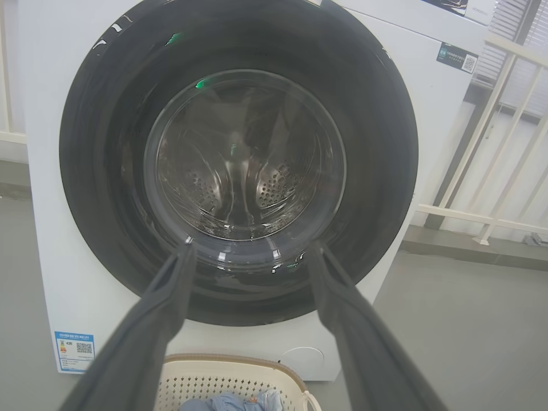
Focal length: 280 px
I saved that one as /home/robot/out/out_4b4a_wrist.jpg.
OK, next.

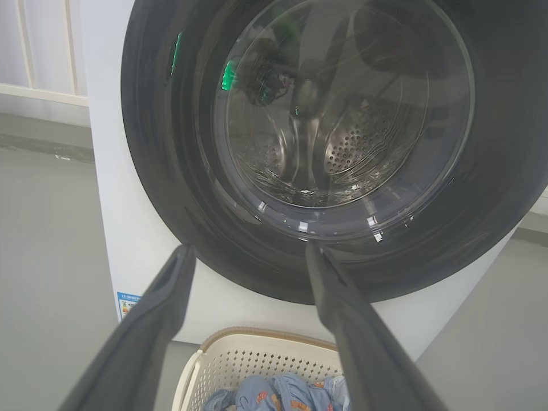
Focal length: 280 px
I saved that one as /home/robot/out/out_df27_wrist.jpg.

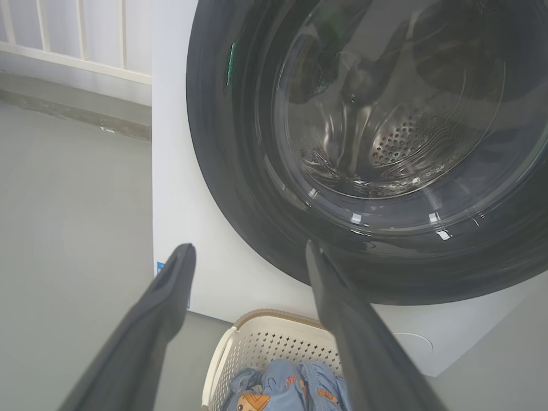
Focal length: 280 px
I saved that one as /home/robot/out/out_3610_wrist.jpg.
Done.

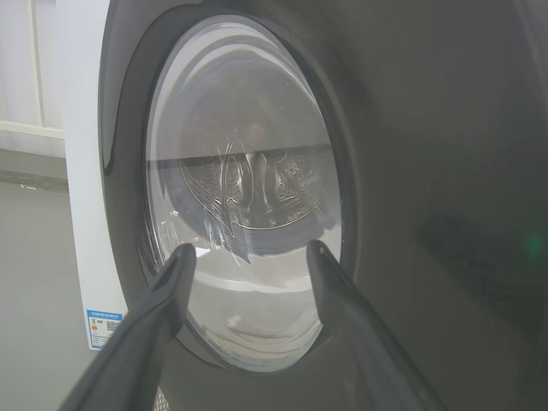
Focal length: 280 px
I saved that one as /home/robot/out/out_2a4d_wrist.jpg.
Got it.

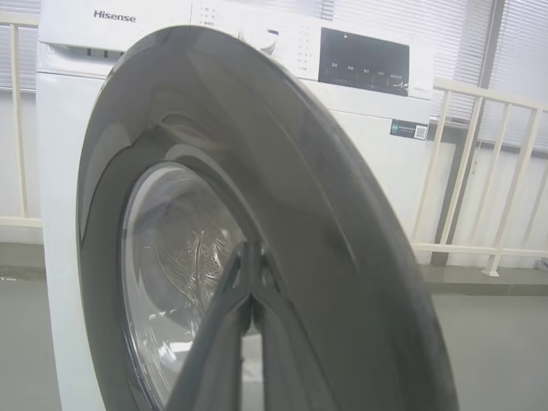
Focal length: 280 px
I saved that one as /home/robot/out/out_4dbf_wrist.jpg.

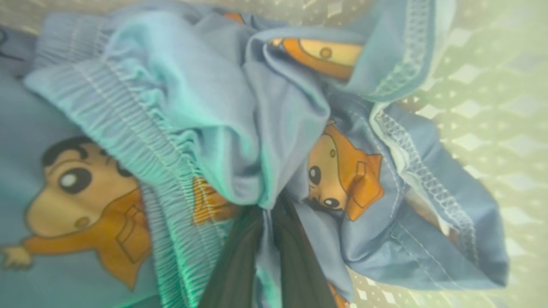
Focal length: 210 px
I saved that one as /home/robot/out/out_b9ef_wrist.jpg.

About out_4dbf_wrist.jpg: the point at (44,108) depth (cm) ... 37.1
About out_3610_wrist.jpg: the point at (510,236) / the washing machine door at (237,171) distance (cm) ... 34.1
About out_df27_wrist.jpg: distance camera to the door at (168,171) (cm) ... 34.1
